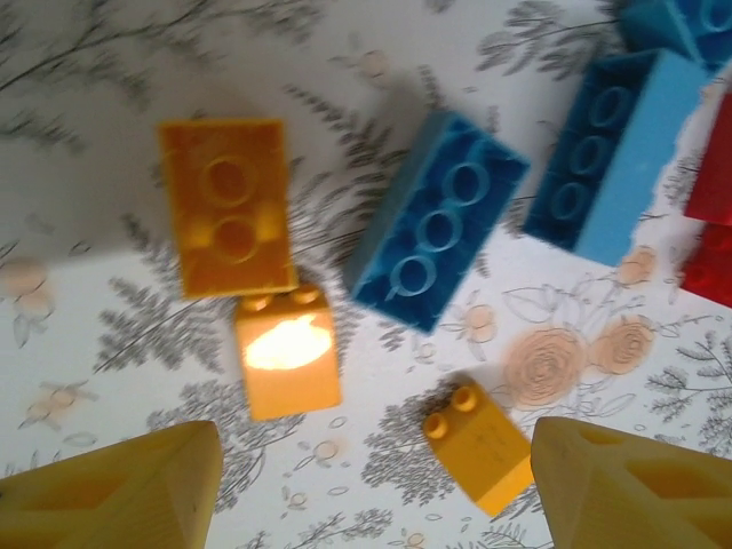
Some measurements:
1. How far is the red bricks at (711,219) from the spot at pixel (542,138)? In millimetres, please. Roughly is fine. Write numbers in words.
seventy-eight millimetres
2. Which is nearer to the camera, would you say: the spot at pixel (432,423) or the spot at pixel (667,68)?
the spot at pixel (667,68)
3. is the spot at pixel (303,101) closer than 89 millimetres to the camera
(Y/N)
N
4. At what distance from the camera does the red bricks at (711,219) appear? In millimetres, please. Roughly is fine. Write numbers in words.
one hundred seventy-three millimetres
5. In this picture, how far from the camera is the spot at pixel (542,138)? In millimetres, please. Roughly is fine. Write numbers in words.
one hundred fifty-nine millimetres
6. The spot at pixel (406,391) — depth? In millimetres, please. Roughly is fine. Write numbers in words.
one hundred eighty millimetres
